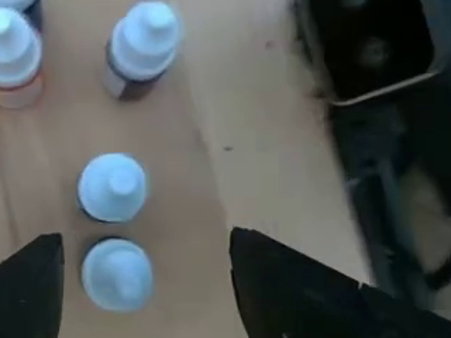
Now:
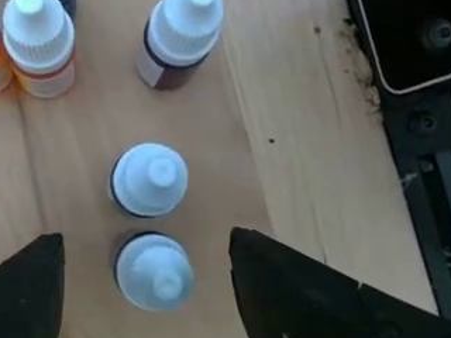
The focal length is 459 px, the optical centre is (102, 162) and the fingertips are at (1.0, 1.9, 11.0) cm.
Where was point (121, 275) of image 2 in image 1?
[86, 278]
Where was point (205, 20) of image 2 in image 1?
[162, 40]
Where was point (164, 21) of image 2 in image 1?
[124, 40]
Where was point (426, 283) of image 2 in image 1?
[372, 279]
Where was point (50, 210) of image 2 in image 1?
[19, 216]
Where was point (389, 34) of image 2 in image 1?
[332, 51]
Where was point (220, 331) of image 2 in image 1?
[178, 330]
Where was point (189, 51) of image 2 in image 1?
[149, 67]
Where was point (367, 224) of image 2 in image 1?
[316, 226]
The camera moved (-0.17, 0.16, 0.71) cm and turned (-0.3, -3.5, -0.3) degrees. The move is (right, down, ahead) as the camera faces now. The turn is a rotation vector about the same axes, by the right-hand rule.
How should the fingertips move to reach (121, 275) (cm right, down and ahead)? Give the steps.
In image 1: (86, 278)
Lens distortion: small
Without the rotation = (86, 278) rotated by (0.3, 3.5, 0.3) degrees = (113, 275)
Shift in x = 113 - 121 = -8 px, too small to triangulate
Depth by eye ~ 10.3 cm
Right of the camera = (x - centre x) * depth / focal length = (121 - 102) * 10.3 / 459 = 0.4 cm
Down from the camera = (y - centre y) * depth / focal length = (275 - 162) * 10.3 / 459 = 2.5 cm
Offset = (right, down, depth) - fingertips = (0.4, 2.5, 10.3) - (1.0, 1.9, 11.0) = (-0.6, 0.6, -0.7) cm
Between the fingers? yes
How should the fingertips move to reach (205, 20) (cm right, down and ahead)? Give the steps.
In image 1: (162, 40)
Lens distortion: small
Without the rotation = (162, 40) rotated by (0.3, 3.5, 0.3) degrees = (192, 37)
Shift in y = 37 - 20 = 17 px
Pixels from centre = 37 - 162 = -125 px
Depth = (focal length * move down - pixels from centre * move ahead) / shift = (459 * 0.16 - (-125) * 0.71) / 17 = (73.44 - (-88.75)) / 17 = 162.19 / 17 = 9.5 cm
Right of the camera = (x - centre x) * depth / focal length = (205 - 102) * 9.5 / 459 = 2.1 cm
Down from the camera = (y - centre y) * depth / focal length = (20 - 162) * 9.5 / 459 = -2.9 cm
Offset = (right, down, depth) - fingertips = (2.1, -2.9, 9.5) - (1.0, 1.9, 11.0) = (1.1, -4.8, -1.5) cm
Between the fingers? no
